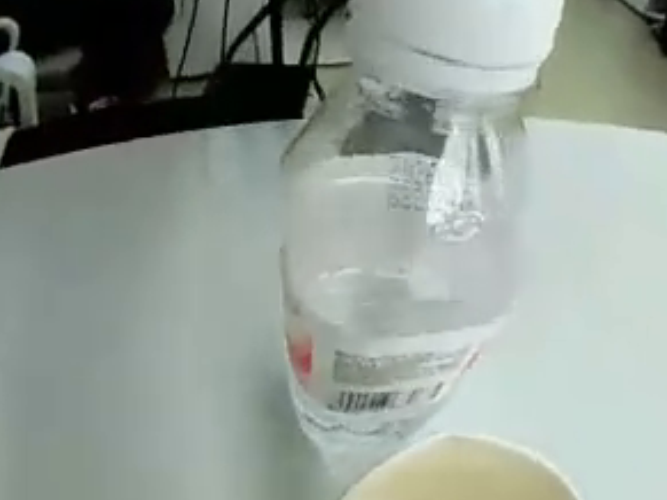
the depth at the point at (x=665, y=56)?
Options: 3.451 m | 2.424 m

2.424 m

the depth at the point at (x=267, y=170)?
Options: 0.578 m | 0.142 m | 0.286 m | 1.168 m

0.286 m

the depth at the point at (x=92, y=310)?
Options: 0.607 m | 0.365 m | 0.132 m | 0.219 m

0.219 m

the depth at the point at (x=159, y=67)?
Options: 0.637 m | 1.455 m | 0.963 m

1.455 m

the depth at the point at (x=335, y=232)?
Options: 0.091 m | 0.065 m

0.091 m

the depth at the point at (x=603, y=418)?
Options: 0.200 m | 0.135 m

0.200 m

